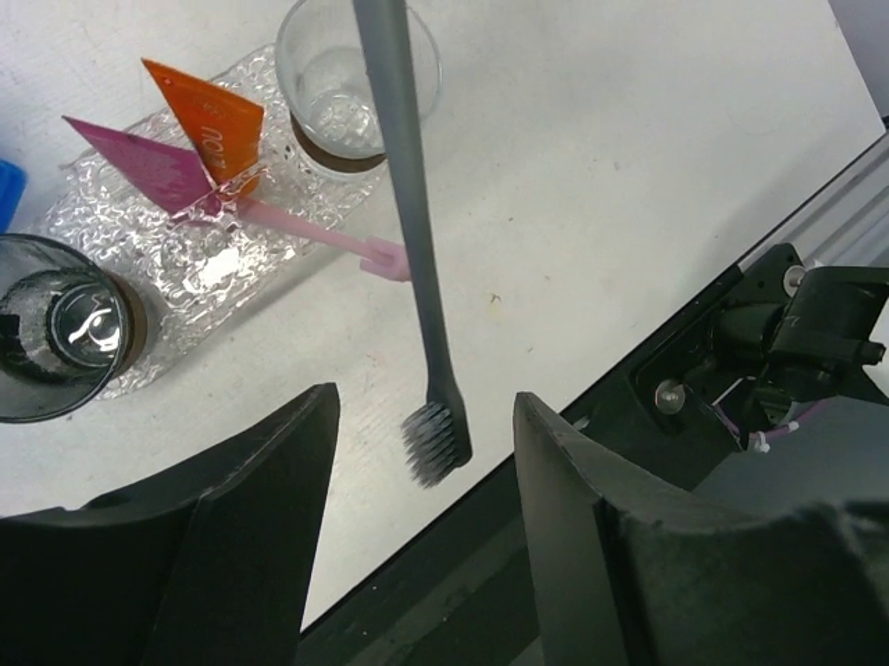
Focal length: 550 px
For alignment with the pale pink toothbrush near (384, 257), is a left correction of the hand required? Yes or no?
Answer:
yes
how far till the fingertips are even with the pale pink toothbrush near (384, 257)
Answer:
3.6 in
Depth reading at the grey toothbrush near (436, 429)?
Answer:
5.4 in
